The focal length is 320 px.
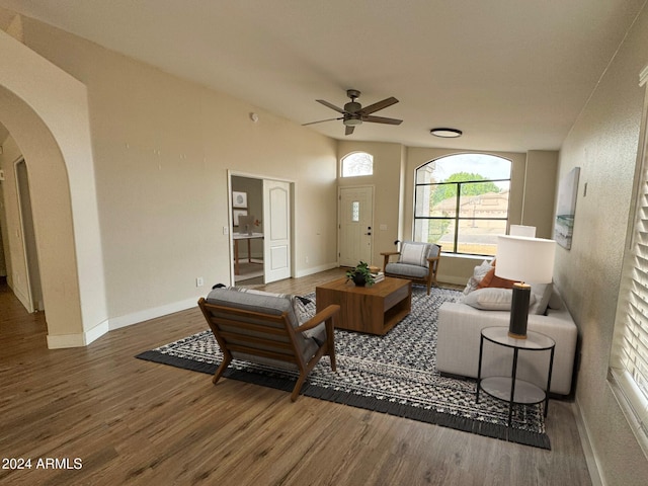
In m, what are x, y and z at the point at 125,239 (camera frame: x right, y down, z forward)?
(-2.32, -0.04, 3.78)

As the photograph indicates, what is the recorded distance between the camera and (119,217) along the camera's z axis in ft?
12.2

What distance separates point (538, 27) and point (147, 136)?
13.0 feet

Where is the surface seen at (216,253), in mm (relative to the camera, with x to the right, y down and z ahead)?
(-1637, 161, 4934)

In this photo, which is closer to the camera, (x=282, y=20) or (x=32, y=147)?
(x=282, y=20)

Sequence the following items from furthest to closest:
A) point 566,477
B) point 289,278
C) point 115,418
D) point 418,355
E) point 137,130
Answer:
point 289,278 → point 137,130 → point 418,355 → point 115,418 → point 566,477

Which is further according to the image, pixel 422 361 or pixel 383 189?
pixel 383 189

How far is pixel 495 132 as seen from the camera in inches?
183

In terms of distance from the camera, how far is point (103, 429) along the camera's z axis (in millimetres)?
2064

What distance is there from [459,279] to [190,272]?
4.90 m

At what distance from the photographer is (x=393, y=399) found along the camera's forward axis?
93.5 inches

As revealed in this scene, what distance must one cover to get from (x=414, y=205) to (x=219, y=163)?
4257 mm

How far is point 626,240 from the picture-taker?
1539mm

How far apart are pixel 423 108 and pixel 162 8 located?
9.56 feet

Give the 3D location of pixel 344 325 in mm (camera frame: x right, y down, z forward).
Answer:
(238, 946, 3727)

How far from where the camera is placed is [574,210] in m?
3.00

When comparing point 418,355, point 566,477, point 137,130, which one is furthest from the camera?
point 137,130

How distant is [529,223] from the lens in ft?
18.7

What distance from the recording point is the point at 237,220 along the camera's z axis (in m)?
8.42

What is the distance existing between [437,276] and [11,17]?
22.7 feet

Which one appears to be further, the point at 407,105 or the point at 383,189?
the point at 383,189

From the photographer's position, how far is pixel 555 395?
2414 millimetres

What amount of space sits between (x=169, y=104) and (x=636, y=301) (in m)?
4.76
